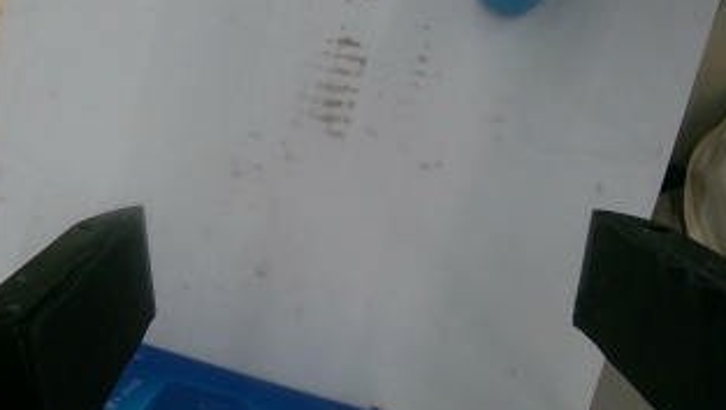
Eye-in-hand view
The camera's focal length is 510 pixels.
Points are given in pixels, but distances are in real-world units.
Measure the straight-line distance from point 636,89 to point 629,186. 2.7 inches
Let me know the depth of point 629,186. 15.0 inches
From this vantage point, how far off is point 267,200? 14.6 inches
Tell me the distance from the viewpoint to point 636,89. 14.7 inches
